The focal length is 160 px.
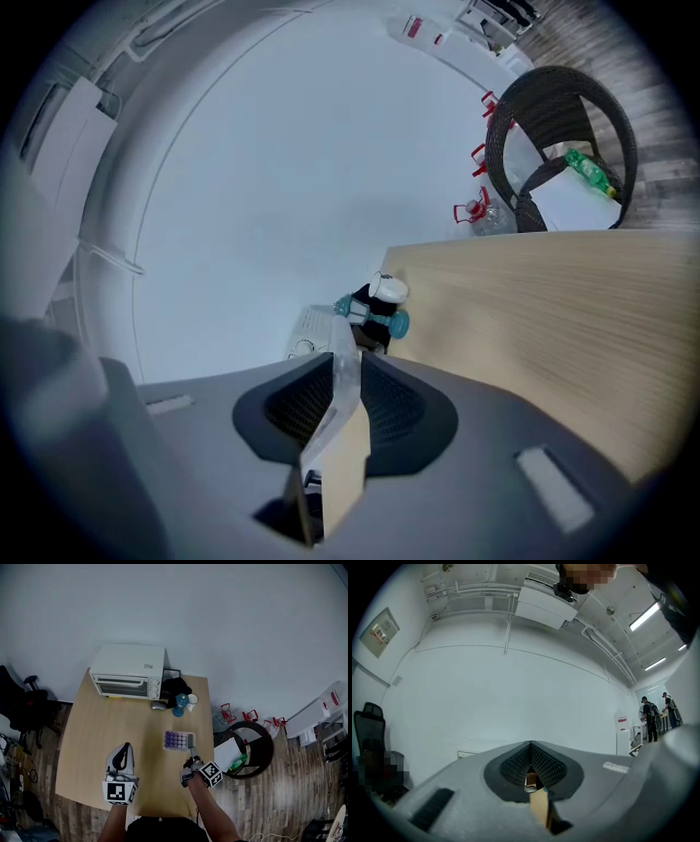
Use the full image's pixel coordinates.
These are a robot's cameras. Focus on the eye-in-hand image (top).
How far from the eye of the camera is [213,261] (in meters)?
0.640

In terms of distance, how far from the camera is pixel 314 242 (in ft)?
2.269

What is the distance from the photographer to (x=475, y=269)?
251 mm

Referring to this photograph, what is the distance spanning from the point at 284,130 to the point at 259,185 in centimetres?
31.2

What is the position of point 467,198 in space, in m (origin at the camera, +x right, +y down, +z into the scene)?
(0.602, -0.398, 0.706)

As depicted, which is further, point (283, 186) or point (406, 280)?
point (283, 186)

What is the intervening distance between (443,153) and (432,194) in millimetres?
285

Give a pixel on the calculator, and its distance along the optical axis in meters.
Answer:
[340, 376], 0.102 meters

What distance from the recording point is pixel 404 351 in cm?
36.2

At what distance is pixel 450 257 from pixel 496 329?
18.7 cm

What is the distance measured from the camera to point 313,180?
2.167 feet

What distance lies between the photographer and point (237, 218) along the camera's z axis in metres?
0.635

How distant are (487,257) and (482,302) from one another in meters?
0.079

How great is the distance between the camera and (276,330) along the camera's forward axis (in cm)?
71.3

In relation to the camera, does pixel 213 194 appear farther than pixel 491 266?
Yes

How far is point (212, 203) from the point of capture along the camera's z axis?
0.608 meters

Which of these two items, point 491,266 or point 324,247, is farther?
point 324,247

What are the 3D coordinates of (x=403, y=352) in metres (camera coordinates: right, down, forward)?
(0.125, 0.184, 0.365)
